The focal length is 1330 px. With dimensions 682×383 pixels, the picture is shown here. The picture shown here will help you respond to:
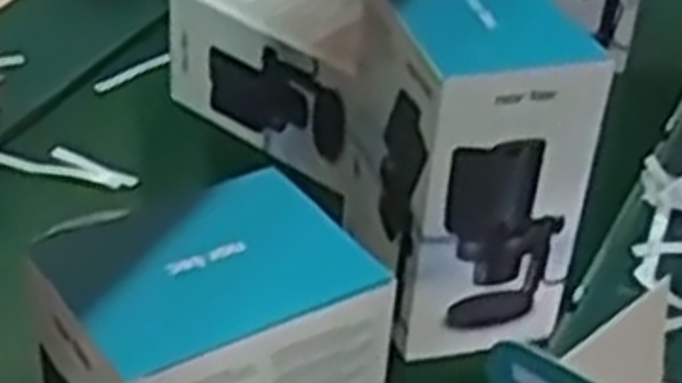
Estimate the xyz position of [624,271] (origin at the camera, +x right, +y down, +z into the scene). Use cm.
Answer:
(22.0, 6.3, 105.7)

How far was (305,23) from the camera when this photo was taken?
121.5cm

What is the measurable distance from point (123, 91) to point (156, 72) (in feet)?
0.124

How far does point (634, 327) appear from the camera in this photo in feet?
1.856

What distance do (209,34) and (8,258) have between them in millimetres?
267

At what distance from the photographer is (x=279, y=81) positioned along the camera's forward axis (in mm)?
1115

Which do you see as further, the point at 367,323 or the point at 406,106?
the point at 406,106

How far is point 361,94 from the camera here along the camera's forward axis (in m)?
0.993

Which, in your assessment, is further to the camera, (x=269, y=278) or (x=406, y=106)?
(x=406, y=106)

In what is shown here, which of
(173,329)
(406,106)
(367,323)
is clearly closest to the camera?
(367,323)

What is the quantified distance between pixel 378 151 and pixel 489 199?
0.104m

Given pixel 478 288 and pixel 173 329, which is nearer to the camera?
pixel 173 329

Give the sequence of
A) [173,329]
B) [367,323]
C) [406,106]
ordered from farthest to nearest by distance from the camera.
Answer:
[406,106], [173,329], [367,323]

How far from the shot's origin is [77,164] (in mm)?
1131

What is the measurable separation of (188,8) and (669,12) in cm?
76.8

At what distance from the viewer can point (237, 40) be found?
1133 mm

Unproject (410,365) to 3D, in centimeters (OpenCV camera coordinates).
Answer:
(5.0, 12.6, 96.8)

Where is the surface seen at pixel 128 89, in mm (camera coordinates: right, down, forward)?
(-195, -94, 1222)

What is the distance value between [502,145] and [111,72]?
0.496 m

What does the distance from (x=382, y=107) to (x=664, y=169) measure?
33.2 cm

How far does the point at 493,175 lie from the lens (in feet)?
2.890

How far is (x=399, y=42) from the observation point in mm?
876

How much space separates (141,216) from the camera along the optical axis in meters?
1.231
